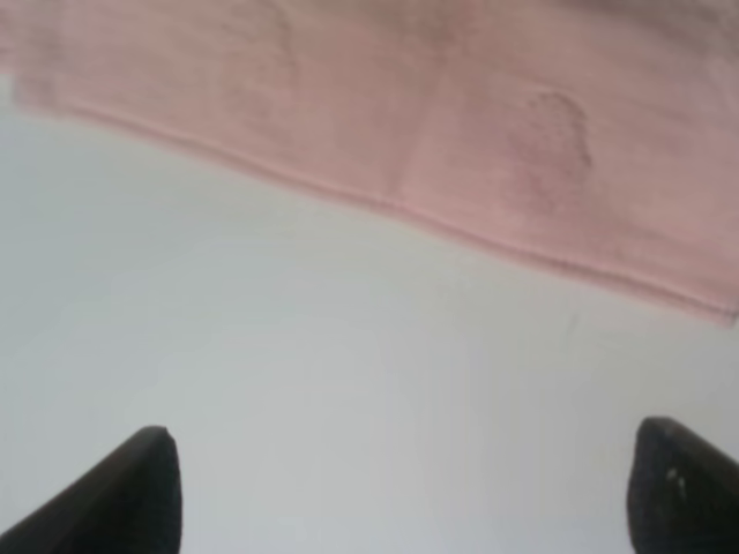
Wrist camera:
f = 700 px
* **distance from camera to point [313, 391]:** 9.2 in
* **point [125, 364] rearward offset from point [356, 23]:** 1.8 in
* **depth of point [169, 267]:** 8.6 in
* **point [479, 514] range from camera:** 9.7 in
* **point [358, 283] depth from viewpoint:** 8.6 in
